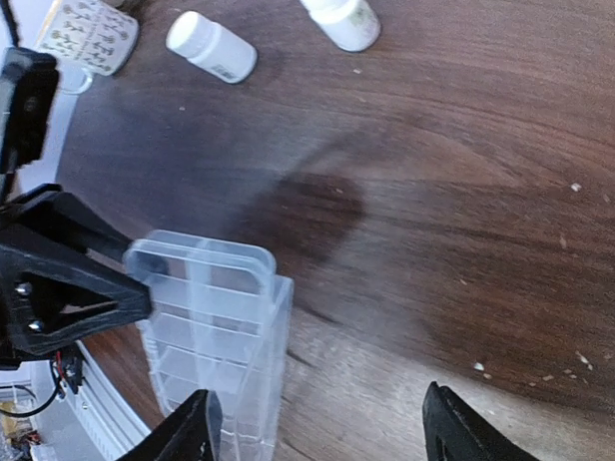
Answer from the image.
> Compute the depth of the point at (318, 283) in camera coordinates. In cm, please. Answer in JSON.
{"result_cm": 17.7}
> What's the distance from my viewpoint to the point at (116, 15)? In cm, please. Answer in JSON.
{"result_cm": 31.6}
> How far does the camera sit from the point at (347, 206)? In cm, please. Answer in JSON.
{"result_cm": 17.3}
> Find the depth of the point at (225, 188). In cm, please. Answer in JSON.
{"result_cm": 22.2}
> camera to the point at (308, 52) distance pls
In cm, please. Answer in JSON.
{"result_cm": 19.7}
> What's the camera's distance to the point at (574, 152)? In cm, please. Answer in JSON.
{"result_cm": 11.5}
